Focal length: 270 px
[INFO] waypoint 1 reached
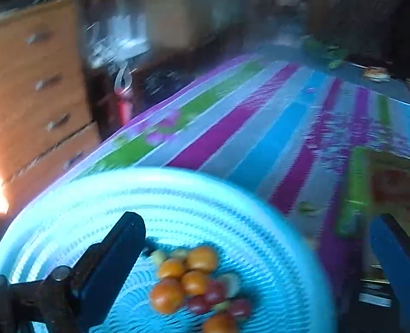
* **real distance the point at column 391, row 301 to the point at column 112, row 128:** 147 cm
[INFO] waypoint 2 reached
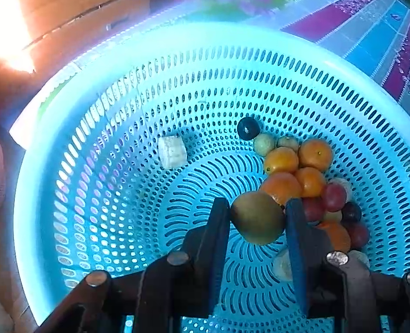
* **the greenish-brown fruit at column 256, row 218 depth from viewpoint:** 11 cm
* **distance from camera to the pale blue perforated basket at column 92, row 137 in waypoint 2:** 19 cm
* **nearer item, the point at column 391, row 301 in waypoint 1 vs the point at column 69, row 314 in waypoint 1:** the point at column 69, row 314 in waypoint 1
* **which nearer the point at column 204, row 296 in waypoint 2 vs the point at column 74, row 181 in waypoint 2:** the point at column 204, row 296 in waypoint 2
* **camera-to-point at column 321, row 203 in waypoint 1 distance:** 46 cm
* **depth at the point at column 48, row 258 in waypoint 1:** 29 cm
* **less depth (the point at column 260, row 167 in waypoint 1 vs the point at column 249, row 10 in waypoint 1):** the point at column 260, row 167 in waypoint 1
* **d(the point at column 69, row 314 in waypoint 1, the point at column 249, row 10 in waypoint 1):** 260 cm
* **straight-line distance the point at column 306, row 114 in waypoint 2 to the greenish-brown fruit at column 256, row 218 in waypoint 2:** 22 cm
